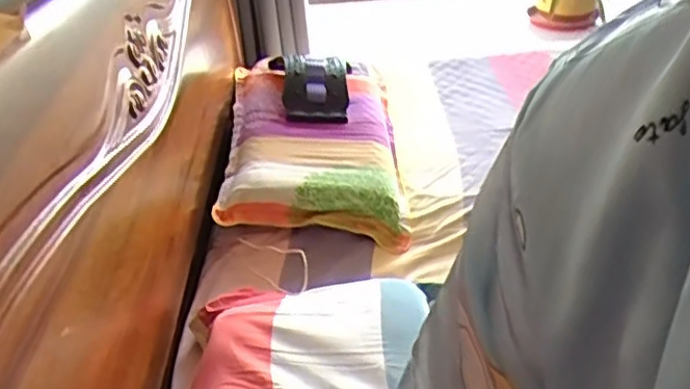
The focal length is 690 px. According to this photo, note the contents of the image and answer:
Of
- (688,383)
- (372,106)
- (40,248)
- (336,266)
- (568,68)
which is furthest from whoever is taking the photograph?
(372,106)

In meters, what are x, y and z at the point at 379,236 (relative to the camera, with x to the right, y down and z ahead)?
(0.074, 0.089, 1.464)

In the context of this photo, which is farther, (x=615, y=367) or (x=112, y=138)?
(x=112, y=138)

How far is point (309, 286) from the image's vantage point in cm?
124.1

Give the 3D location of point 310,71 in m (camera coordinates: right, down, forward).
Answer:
(-0.091, -0.322, 1.804)

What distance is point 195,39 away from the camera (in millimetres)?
1780

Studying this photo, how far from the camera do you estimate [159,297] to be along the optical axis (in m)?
1.116

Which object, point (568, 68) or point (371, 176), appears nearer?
point (568, 68)

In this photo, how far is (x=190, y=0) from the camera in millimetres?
1487

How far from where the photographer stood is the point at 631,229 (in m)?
0.198

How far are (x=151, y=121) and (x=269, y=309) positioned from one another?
1.218ft

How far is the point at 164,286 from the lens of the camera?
1.147 m

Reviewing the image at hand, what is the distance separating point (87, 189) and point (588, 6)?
2306mm

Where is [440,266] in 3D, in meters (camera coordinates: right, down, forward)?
(0.190, 0.144, 1.377)

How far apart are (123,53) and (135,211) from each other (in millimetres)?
262

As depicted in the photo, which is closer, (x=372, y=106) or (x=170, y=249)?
(x=170, y=249)

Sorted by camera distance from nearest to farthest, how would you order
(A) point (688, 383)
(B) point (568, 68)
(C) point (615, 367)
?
(A) point (688, 383) < (C) point (615, 367) < (B) point (568, 68)

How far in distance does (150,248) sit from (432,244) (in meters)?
0.594

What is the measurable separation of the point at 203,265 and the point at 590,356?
123.5 centimetres

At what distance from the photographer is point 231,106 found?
1.855 m

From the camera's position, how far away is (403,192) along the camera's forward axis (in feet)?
5.063

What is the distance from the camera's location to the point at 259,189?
4.714ft

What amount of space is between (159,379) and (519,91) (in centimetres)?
137.0
